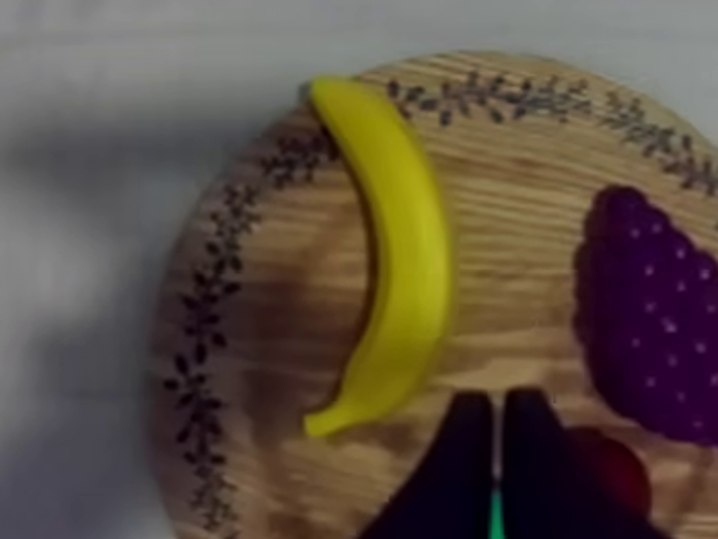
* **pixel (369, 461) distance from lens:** 14.6 inches.
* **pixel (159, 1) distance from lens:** 15.1 inches.
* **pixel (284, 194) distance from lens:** 14.4 inches.
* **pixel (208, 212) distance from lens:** 14.2 inches.
